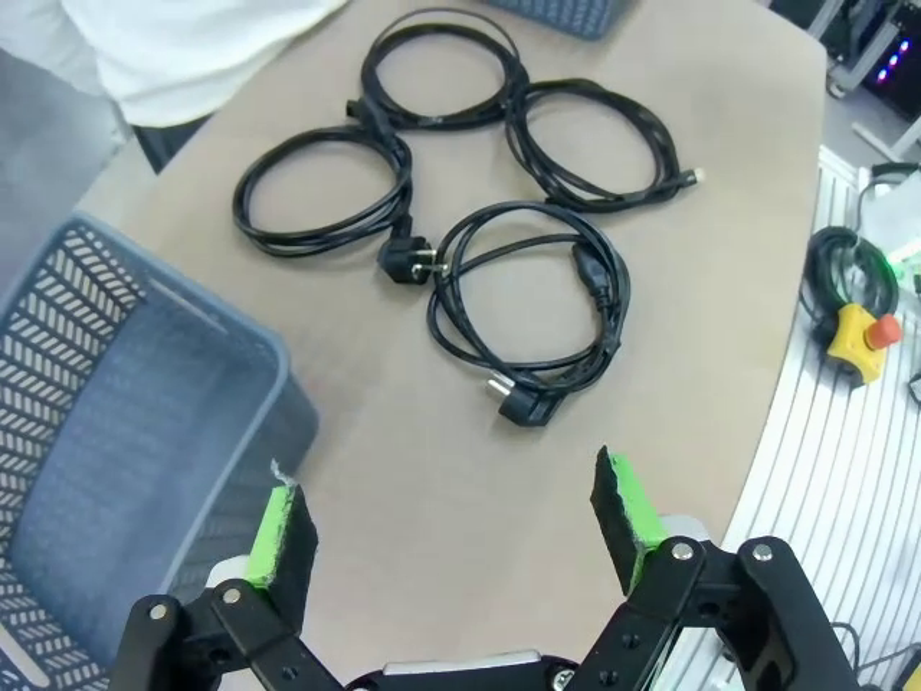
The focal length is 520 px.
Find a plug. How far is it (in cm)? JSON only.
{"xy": [528, 409], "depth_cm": 35.5}
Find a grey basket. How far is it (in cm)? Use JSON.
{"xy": [151, 406], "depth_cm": 36.1}
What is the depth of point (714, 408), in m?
0.39
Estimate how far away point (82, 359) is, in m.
0.35
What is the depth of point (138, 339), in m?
0.38
